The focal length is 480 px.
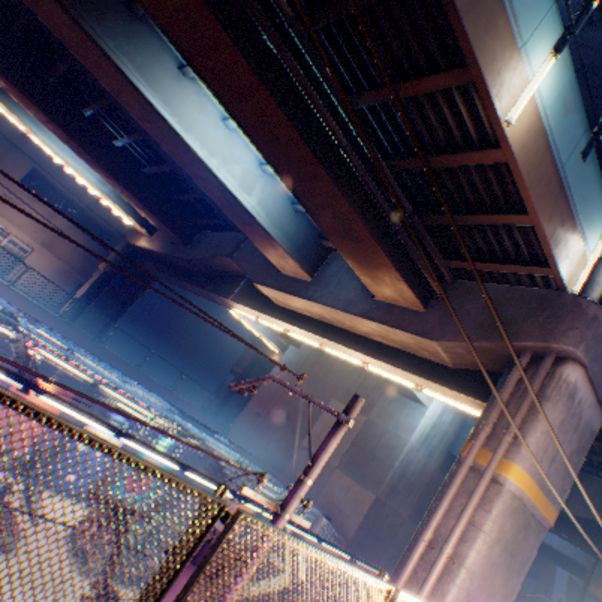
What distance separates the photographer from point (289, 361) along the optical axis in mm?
32042

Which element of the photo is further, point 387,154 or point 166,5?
point 387,154

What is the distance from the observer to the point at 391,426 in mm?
24033

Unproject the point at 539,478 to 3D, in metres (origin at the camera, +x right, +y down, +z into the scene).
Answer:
(5.40, 3.99, 10.27)

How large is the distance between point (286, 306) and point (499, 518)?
12.0 metres

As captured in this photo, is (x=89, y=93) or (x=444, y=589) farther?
(x=89, y=93)

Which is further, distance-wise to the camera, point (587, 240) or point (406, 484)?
point (406, 484)

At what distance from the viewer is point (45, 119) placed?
2248 cm

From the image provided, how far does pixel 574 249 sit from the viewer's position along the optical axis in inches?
424

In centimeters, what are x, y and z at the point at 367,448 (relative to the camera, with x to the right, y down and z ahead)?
(351, 751, 2409)

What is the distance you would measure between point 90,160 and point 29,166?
20.6 meters

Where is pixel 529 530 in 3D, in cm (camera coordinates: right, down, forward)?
(533, 533, 1061)

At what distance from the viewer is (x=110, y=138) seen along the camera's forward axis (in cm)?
2345

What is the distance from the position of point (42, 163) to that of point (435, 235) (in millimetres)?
38298

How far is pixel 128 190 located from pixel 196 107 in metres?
11.6

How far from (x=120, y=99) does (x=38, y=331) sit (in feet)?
27.9

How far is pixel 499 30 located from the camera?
304 inches

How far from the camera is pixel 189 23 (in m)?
9.18

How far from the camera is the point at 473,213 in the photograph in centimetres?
1090

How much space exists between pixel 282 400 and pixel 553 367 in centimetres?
2129

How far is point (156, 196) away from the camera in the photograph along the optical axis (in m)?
25.1

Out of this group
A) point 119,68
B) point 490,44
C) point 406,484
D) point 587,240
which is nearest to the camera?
point 490,44

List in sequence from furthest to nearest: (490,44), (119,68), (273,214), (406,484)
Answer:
(406,484)
(273,214)
(119,68)
(490,44)
